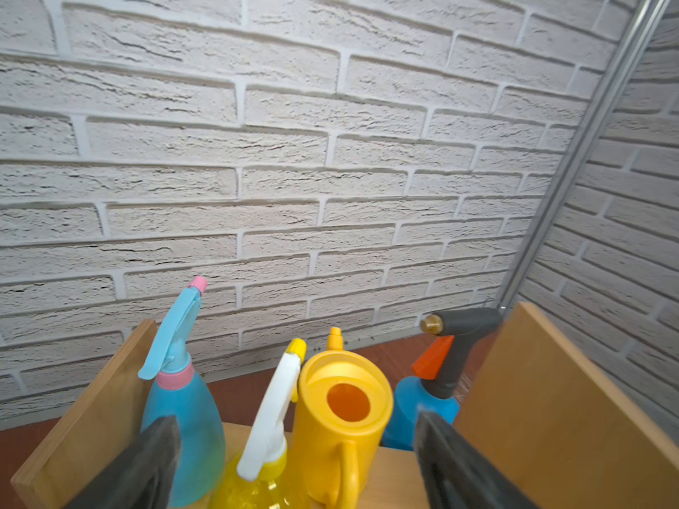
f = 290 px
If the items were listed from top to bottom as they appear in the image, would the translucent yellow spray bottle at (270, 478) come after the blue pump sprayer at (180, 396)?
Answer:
yes
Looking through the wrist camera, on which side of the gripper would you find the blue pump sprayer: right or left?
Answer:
left
